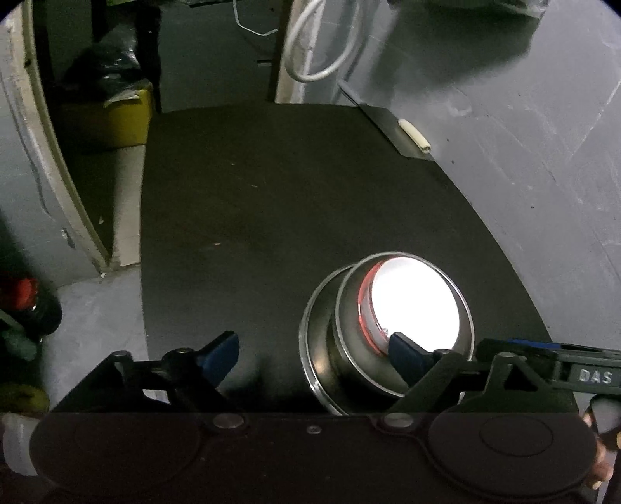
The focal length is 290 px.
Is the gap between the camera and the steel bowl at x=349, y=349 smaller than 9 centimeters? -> no
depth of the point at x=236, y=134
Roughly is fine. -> 39 centimeters
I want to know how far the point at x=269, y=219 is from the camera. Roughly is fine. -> 32 centimeters
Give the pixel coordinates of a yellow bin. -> x=105, y=116
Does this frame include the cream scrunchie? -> no
